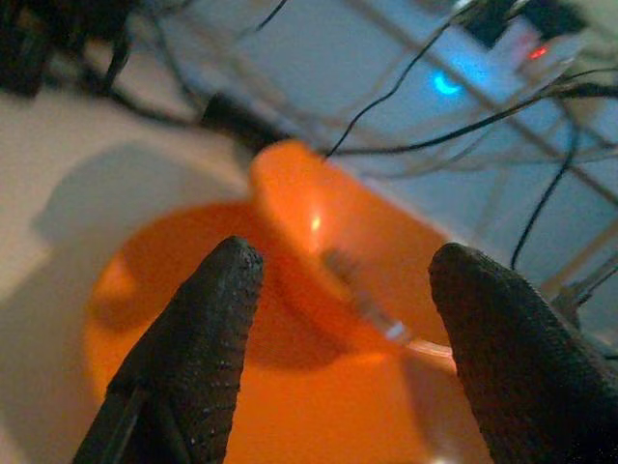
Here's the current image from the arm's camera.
**Next: the point at column 430, row 17 or the point at column 133, row 188, which is closer to the camera? Tell me briefly.**
The point at column 133, row 188 is the nearer one.

**Is the point at column 7, row 251 or the point at column 546, row 368 the nearer one? Tell me briefly.**
The point at column 546, row 368 is nearer.

**How far is the point at column 7, row 251 from the point at column 133, row 188? A rough figure will do. Tell me briefly.**
About 9 centimetres apart.

